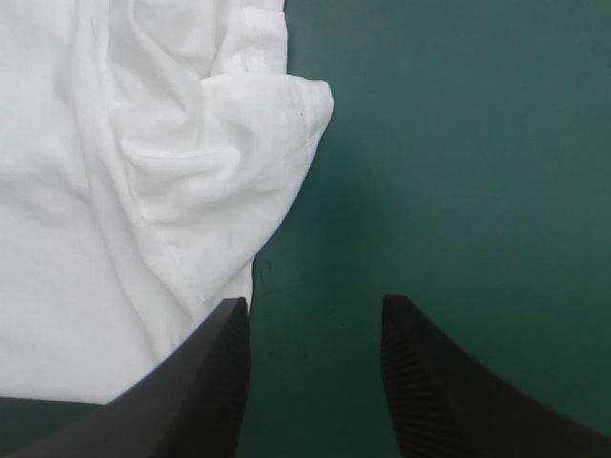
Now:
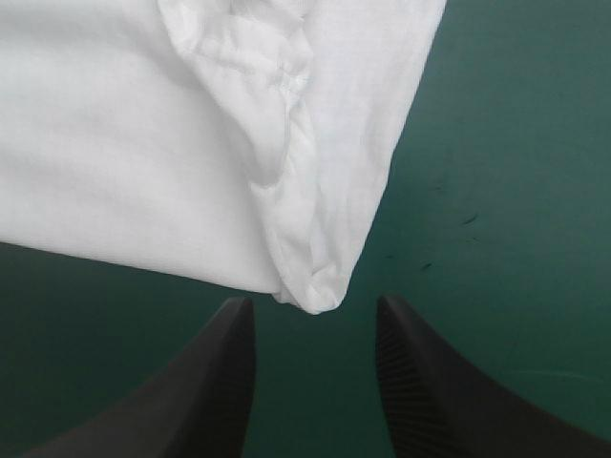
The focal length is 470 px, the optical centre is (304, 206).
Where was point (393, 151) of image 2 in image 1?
[255, 259]
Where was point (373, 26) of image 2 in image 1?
[212, 160]
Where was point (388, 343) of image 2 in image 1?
on the gripper
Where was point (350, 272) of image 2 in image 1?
hidden
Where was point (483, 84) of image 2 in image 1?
[321, 193]
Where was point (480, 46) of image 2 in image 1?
[312, 161]
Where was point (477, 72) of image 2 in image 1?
[315, 184]
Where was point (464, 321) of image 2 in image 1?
[345, 400]
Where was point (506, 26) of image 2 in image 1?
[331, 142]
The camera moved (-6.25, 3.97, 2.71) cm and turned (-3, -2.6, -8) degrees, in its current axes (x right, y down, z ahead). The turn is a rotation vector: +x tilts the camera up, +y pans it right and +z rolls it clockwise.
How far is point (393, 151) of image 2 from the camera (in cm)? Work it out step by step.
Same point in image 1: (255, 259)
Lens distortion: small
Without the rotation = (255, 259) rotated by (3, 2.6, 8) degrees = (271, 228)
Shift in x = 271 - 393 = -122 px
Pixels from centre = 271 - 304 = -33 px
Depth = (focal length * move right - pixels from centre * move ahead) / shift = (470 * (-6.25) - (-33) * 2.71) / (-122) = (-2937.5 - (-89.43)) / (-122) = -2848.07 / (-122) = 23.3 cm
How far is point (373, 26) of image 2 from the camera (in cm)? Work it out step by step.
Same point in image 1: (212, 160)
Lens distortion: small
Without the rotation = (212, 160) rotated by (3, 2.6, 8) degrees = (242, 125)
Shift in x = 242 - 373 = -131 px
Pixels from centre = 242 - 304 = -62 px
Depth = (focal length * move right - pixels from centre * move ahead) / shift = (470 * (-6.25) - (-62) * 2.71) / (-131) = (-2937.5 - (-168.02)) / (-131) = -2769.48 / (-131) = 21.1 cm
